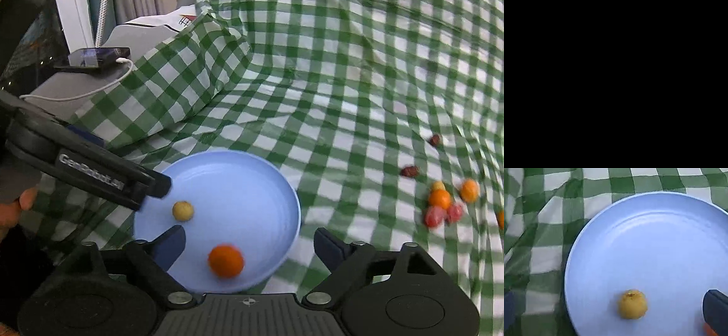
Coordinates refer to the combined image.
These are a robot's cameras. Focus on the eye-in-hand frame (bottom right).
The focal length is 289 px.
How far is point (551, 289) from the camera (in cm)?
26.8
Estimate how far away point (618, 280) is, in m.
0.272
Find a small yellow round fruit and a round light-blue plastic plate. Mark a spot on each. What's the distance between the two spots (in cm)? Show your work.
Small yellow round fruit: at (632, 303), depth ≈ 24.4 cm
Round light-blue plastic plate: at (659, 242), depth ≈ 29.5 cm
Gap across the image ≈ 5.8 cm
Depth gap = 29.5 − 24.4 = 5.1 cm
Distance = √(gap across the image² + depth gap²) = √(5.8² + 5.1²) = 7.7 cm
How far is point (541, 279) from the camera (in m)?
0.274
